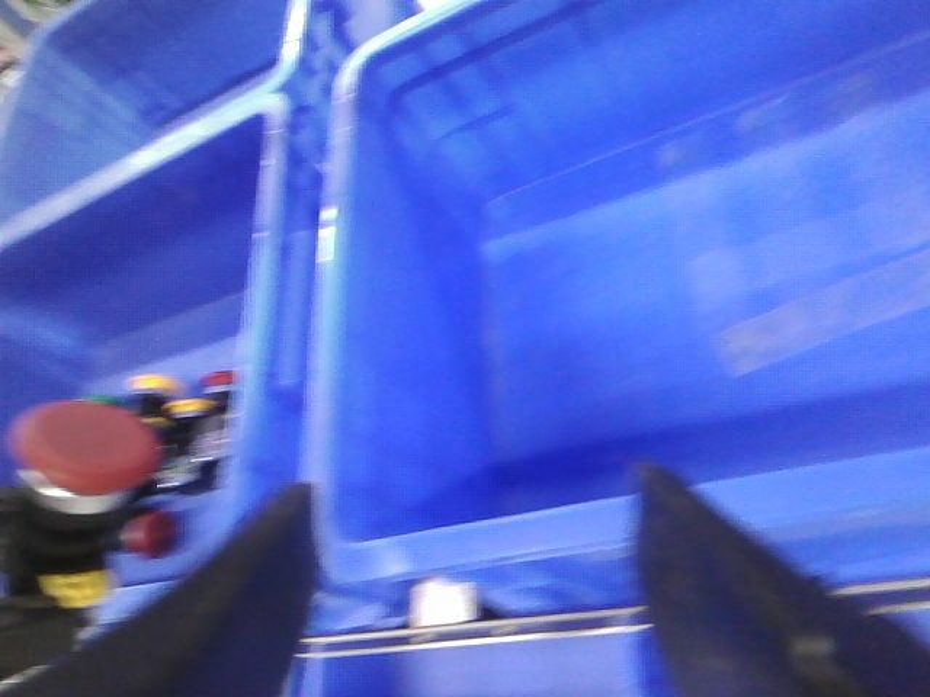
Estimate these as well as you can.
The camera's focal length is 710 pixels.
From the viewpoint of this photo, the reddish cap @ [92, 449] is 206 mm away.
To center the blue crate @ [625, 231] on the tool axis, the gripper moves 108 mm to the right and 32 mm down.
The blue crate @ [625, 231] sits 385 mm from the gripper's fingertips.
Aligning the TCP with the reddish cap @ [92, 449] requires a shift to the left.
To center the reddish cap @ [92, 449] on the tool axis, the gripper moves 108 mm to the left and 33 mm down.
